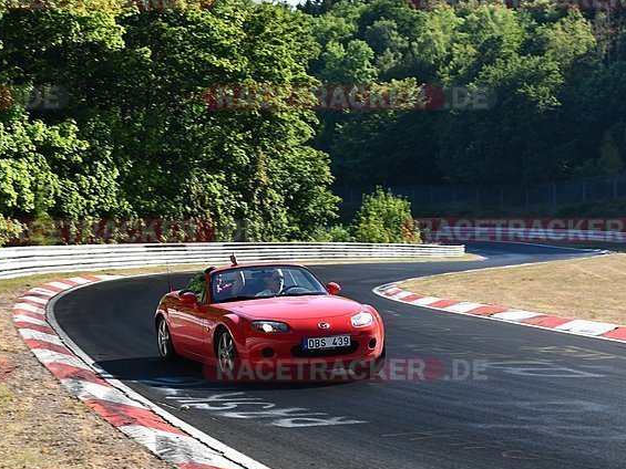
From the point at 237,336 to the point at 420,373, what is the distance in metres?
2.12

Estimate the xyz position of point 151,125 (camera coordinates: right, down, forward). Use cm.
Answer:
(-740, -499, 4523)

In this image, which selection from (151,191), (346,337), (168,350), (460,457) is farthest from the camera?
(151,191)

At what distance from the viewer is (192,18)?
147 feet

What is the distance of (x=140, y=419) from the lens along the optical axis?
8.51m

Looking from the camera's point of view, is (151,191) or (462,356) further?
(151,191)

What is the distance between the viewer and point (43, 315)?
17.8 m

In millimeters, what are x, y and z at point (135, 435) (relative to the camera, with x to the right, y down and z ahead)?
(-1399, 1588, 7741)

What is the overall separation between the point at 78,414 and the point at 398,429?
2810mm

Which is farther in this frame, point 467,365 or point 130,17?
point 130,17

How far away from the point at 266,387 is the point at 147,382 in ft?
4.87

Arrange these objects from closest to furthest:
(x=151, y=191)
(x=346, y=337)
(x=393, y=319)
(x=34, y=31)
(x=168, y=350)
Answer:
(x=346, y=337)
(x=168, y=350)
(x=393, y=319)
(x=34, y=31)
(x=151, y=191)

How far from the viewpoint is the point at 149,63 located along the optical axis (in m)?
43.5

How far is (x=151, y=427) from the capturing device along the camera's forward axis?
26.6 ft

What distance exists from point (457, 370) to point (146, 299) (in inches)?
450

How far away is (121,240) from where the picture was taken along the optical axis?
43.1 meters

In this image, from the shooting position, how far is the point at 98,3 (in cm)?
3806

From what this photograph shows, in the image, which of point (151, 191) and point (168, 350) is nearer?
point (168, 350)

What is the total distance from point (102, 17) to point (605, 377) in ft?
104

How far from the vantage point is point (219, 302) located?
1166 centimetres

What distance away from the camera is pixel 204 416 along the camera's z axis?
29.0 feet

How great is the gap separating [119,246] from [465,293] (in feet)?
51.6

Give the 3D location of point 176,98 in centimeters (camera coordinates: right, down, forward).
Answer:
(-648, -646, 4702)
